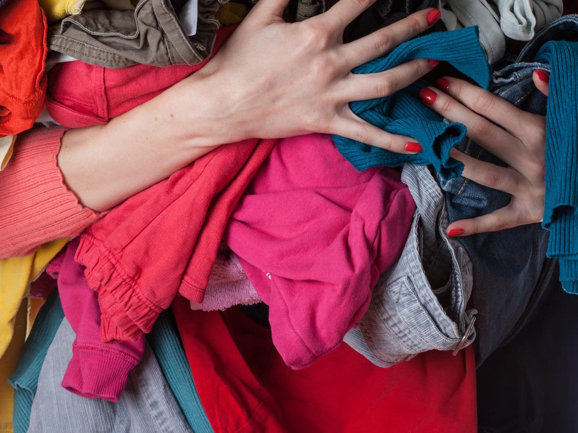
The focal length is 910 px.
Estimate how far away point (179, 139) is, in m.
0.659
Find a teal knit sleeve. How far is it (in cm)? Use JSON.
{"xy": [412, 108], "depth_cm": 64.1}
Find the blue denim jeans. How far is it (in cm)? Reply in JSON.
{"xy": [517, 245], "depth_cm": 68.4}
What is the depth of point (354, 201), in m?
0.641
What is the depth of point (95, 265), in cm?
67.7
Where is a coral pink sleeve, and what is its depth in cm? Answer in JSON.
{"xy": [15, 202], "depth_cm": 70.2}
